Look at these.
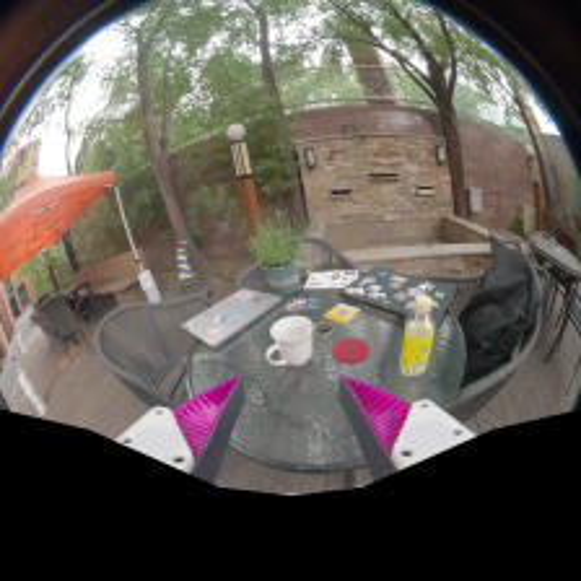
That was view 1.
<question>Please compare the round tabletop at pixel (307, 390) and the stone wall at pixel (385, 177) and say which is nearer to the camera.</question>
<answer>The round tabletop, I think.</answer>
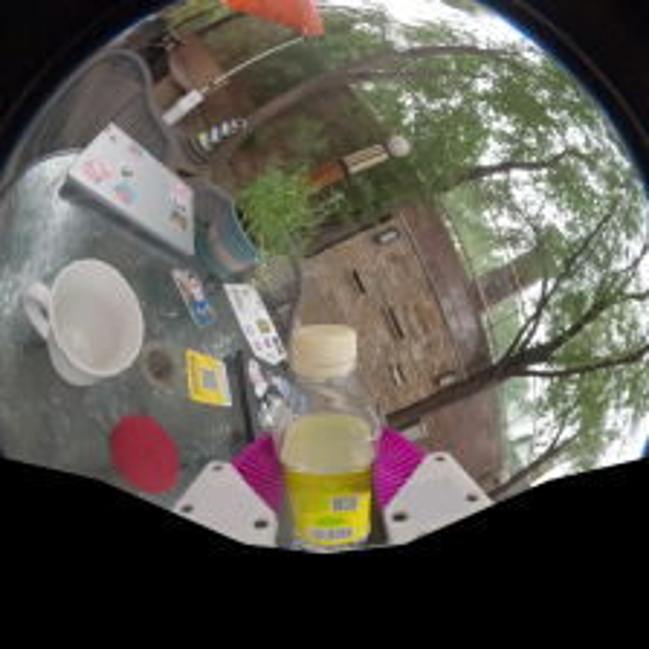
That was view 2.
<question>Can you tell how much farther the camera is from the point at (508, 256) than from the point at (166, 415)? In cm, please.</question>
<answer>It's 243 centimeters deeper.</answer>
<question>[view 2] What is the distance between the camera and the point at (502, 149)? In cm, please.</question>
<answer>It's about 203 centimeters away.</answer>
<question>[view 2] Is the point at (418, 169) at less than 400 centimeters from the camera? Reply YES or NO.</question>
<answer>YES</answer>
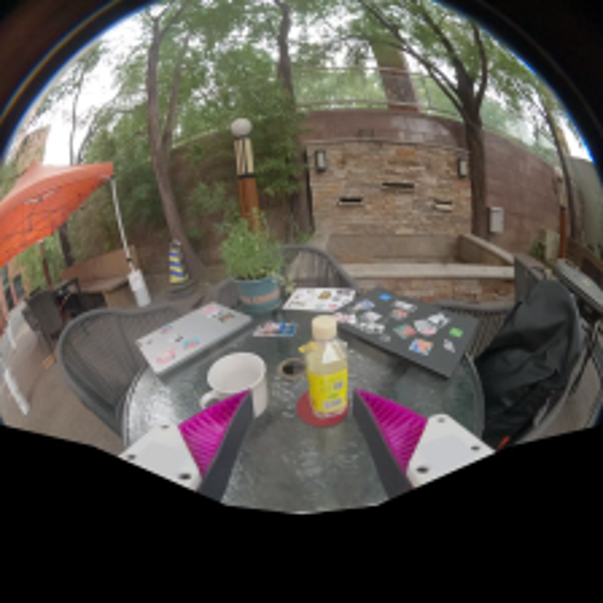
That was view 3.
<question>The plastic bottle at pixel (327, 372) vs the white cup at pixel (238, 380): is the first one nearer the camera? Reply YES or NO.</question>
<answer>YES</answer>
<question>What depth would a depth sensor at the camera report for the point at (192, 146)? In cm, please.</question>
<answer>Estimated at 239 centimeters.</answer>
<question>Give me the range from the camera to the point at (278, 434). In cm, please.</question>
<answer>About 33 centimeters.</answer>
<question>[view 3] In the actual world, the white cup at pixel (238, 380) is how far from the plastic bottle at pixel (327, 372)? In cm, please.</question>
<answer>Looks like 18 centimeters.</answer>
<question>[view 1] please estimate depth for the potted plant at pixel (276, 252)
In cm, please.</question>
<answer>It's 83 centimeters away.</answer>
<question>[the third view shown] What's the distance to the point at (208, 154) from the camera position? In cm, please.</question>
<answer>The camera is 244 centimeters from the point at (208, 154).</answer>
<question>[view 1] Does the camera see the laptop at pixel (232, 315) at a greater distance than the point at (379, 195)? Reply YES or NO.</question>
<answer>NO</answer>
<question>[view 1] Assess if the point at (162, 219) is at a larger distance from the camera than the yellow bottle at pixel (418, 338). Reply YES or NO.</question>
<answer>YES</answer>
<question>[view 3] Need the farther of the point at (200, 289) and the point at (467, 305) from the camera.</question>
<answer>It's the point at (200, 289).</answer>
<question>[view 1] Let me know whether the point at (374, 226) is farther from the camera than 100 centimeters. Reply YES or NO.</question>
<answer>YES</answer>
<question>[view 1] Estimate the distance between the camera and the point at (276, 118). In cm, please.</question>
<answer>I'd say 217 centimeters.</answer>
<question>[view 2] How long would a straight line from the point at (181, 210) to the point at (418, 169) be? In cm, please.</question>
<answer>252 centimeters or so.</answer>
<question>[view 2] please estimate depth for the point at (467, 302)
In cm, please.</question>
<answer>It's roughly 287 centimeters from the lens.</answer>
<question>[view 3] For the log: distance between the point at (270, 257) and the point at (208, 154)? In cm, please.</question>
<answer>Straight line: 273 centimeters.</answer>
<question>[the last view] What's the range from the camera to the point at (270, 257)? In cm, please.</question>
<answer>About 69 centimeters from the camera.</answer>
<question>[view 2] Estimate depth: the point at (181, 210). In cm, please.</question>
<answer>Somewhere near 40 centimeters.</answer>
